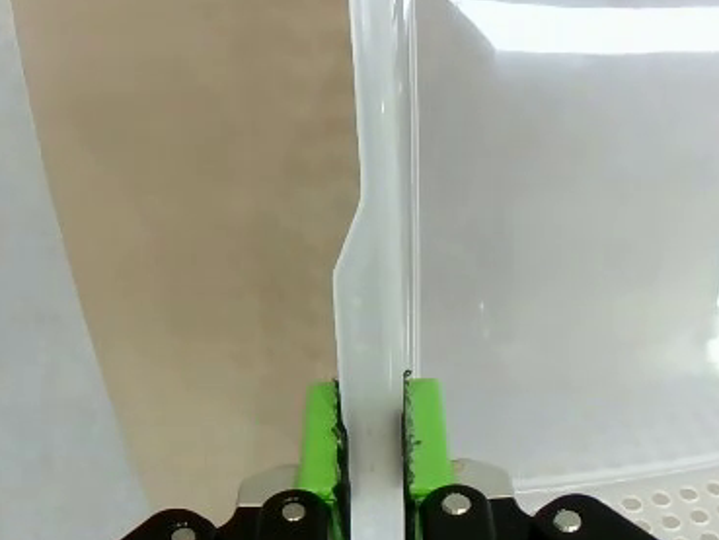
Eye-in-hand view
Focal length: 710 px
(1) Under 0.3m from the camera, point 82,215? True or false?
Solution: true
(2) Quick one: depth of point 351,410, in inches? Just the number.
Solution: 5.4
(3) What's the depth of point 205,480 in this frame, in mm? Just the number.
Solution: 248
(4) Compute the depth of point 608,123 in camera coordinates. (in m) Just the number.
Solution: 0.186
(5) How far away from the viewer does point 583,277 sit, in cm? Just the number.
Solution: 20.8
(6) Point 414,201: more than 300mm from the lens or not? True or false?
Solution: false
